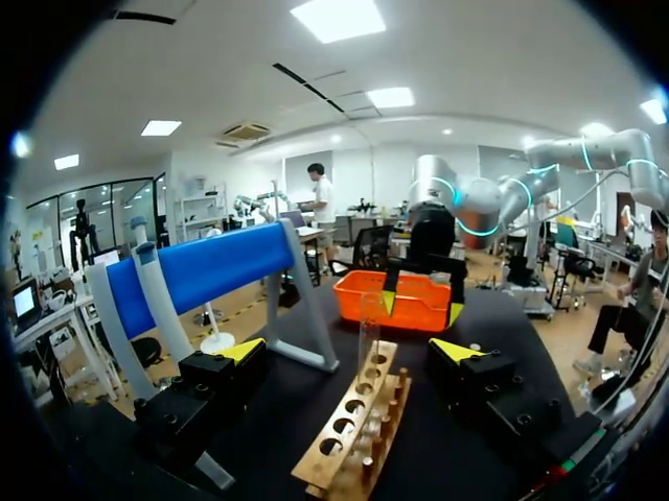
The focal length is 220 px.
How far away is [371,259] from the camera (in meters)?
2.042

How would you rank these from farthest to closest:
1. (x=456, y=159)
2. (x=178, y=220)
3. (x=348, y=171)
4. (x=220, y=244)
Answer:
(x=348, y=171) > (x=456, y=159) > (x=178, y=220) > (x=220, y=244)

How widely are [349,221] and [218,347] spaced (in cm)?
365.6

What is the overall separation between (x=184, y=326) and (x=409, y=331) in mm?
2341

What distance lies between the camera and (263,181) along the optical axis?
5558 mm

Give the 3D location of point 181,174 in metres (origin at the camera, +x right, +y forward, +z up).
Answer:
(-3.396, 3.416, 1.800)

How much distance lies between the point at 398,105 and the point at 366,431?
12.414 ft

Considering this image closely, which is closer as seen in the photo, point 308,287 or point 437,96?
point 308,287

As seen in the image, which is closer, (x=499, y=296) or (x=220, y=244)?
(x=220, y=244)

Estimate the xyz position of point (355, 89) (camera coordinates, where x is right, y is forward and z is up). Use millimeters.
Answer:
(142, 2295, 2292)

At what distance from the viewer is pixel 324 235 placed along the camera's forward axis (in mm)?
3043

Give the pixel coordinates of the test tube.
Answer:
[368, 338]

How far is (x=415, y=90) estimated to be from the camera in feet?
7.266

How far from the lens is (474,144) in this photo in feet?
12.984

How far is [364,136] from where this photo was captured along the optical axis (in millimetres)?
4159

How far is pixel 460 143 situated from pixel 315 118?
325.9cm

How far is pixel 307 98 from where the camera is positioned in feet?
8.202

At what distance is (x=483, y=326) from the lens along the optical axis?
0.467 meters
